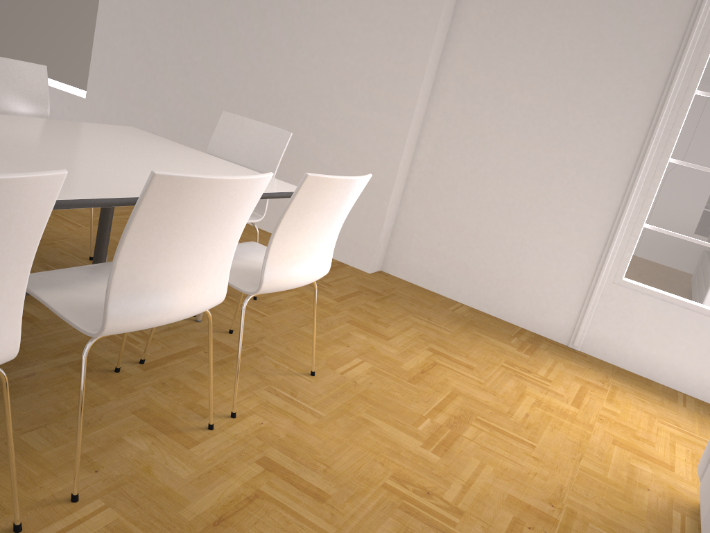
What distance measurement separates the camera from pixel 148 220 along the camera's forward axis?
4.98ft

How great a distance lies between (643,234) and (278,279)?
8.51ft

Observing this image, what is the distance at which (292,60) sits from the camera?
4567mm

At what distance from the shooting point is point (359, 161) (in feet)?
14.4

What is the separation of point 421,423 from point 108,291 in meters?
1.47

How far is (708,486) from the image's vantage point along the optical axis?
2199mm

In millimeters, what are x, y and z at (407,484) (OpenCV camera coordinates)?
(179, 792, 2107)

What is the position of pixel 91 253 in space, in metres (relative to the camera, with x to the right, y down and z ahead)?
(-1.42, 0.00, 3.32)

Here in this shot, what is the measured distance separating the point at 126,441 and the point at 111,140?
1471 mm

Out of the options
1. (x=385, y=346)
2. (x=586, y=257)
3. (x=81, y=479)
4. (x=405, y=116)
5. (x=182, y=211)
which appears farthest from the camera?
(x=405, y=116)

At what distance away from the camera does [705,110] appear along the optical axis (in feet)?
11.7

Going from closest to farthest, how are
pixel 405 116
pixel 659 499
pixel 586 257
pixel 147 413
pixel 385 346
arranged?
pixel 147 413 < pixel 659 499 < pixel 385 346 < pixel 586 257 < pixel 405 116

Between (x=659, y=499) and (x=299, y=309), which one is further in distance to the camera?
(x=299, y=309)

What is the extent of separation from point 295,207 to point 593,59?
101 inches

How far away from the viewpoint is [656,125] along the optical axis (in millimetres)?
3606

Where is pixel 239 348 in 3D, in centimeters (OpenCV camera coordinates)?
(-41, 34, 220)

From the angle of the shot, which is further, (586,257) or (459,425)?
(586,257)

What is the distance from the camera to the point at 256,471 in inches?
77.5

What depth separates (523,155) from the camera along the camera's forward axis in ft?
13.2

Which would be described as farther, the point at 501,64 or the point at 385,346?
the point at 501,64

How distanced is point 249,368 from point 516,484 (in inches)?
45.5

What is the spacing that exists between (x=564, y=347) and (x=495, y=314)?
19.6 inches

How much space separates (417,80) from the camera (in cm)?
412
